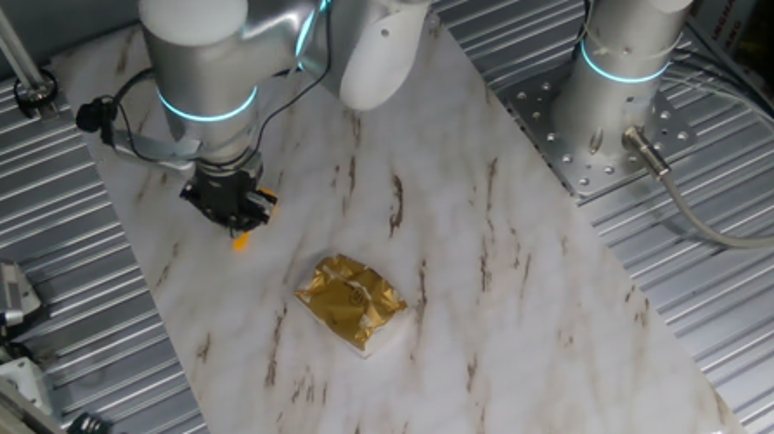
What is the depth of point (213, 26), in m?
0.70
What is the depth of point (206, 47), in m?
0.72
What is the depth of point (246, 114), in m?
0.84
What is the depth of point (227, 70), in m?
0.76
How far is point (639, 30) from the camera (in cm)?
100.5
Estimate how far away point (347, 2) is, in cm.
74.0
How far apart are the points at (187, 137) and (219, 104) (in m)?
0.07
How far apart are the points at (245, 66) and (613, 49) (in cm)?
51.2
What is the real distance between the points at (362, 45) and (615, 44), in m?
0.43
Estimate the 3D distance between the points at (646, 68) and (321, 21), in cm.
50.1
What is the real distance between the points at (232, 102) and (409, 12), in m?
0.20
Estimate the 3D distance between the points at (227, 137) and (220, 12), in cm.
17.7
